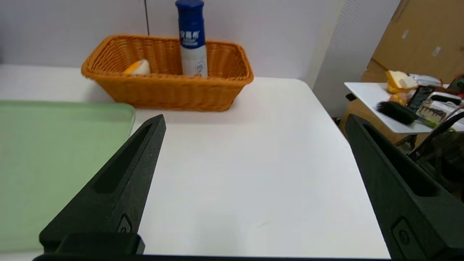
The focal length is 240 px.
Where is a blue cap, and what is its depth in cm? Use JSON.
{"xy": [190, 11], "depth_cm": 38.3}
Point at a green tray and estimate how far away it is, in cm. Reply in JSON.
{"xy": [54, 152], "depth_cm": 35.0}
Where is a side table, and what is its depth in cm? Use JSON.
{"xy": [366, 92], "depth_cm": 117.2}
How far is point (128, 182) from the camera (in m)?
0.081
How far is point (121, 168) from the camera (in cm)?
8.9
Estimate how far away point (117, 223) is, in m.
0.074
